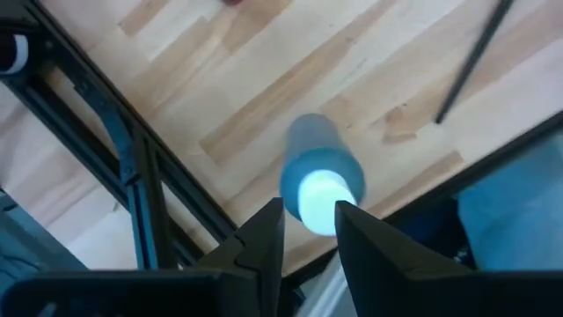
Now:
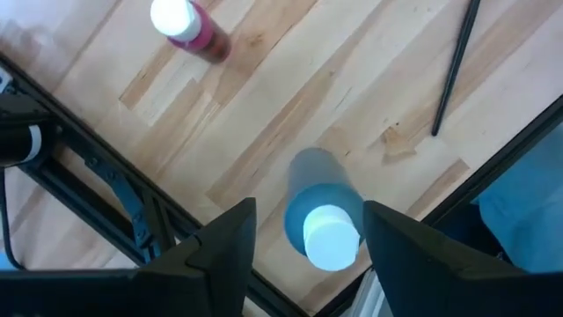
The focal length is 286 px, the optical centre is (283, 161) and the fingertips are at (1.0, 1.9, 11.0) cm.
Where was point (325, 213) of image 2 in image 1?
[323, 178]
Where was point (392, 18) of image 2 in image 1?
out of view
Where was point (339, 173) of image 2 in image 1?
[338, 143]
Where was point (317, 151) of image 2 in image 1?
[319, 118]
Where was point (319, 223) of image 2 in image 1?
[316, 188]
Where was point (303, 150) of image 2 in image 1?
[306, 114]
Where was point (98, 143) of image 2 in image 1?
[90, 69]
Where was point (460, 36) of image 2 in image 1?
[488, 25]
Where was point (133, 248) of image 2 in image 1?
[117, 185]
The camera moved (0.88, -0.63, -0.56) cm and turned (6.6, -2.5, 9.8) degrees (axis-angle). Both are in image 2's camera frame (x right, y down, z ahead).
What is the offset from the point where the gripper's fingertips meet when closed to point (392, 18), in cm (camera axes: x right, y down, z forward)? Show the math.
Match in image 1: out of view, so can't triangulate
Depth by eye ≈ 26.4 cm
Right of the camera ≈ 10.2 cm
Down from the camera ≈ -13.4 cm
Offset = (right, down, depth) - fingertips = (10.2, -13.4, 26.4) - (1.0, 1.9, 11.0) = (9.2, -15.3, 15.4) cm
Would closing now pinch that exact spot? no
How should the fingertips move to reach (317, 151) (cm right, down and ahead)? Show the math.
Match in image 1: (319, 118)
Lens distortion: small
Without the rotation = (319, 118) rotated by (-6.6, 2.5, -9.8) degrees = (326, 144)
Parallax in x = 326 - 317 = 9 px, too small to triangulate
Depth by eye ≈ 27.7 cm
Right of the camera = (x - centre x) × depth / focal length = (317 - 283) × 27.7 / 286 = 3.3 cm
Down from the camera = (y - centre y) × depth / focal length = (151 - 161) × 27.7 / 286 = -1.0 cm
Offset = (right, down, depth) - fingertips = (3.3, -1.0, 27.7) - (1.0, 1.9, 11.0) = (2.3, -2.9, 16.7) cm
Would closing now pinch that exact spot? no
